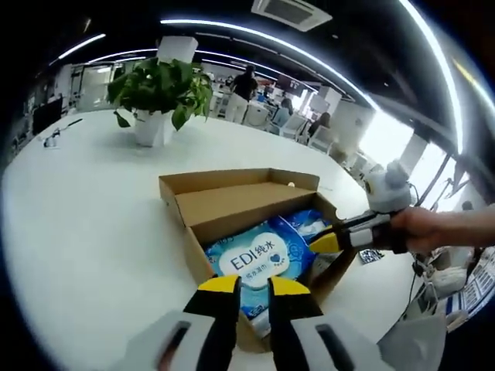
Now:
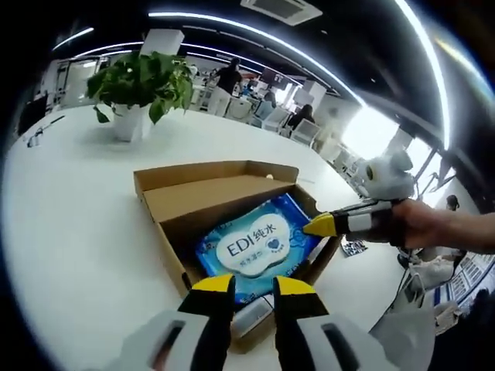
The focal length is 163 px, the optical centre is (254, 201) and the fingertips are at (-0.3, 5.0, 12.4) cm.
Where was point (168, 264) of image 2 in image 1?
[194, 267]
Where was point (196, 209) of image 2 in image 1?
[225, 215]
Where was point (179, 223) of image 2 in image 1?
[207, 228]
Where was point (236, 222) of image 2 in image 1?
[262, 228]
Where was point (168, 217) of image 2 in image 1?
[199, 221]
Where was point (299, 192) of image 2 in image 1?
[320, 199]
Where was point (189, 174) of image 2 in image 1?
[216, 180]
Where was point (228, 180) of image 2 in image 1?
[252, 187]
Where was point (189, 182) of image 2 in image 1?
[217, 188]
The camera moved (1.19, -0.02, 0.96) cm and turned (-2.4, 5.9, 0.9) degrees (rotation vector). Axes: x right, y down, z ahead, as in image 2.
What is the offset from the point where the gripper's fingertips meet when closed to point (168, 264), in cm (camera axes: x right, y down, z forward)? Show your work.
Same point in image 1: (194, 267)
Lens distortion: too large to triangulate
Estimated depth: about 15.5 cm
Right of the camera: about -9.6 cm
Down from the camera: about 7.1 cm
Offset = (right, down, depth) - fingertips = (-9.6, 7.1, 15.5) - (-0.3, 5.0, 12.4) = (-9.3, 2.1, 3.1) cm
Would the fingertips close on that exact spot? no
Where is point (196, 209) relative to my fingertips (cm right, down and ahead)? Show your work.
Same point in image 1: (225, 215)
Lens distortion: too large to triangulate
Estimated depth: about 18.5 cm
Right of the camera: about -7.0 cm
Down from the camera: about 1.0 cm
Offset = (right, down, depth) - fingertips = (-7.0, 1.0, 18.5) - (-0.3, 5.0, 12.4) = (-6.7, -4.0, 6.1) cm
Would the fingertips close on that exact spot? no
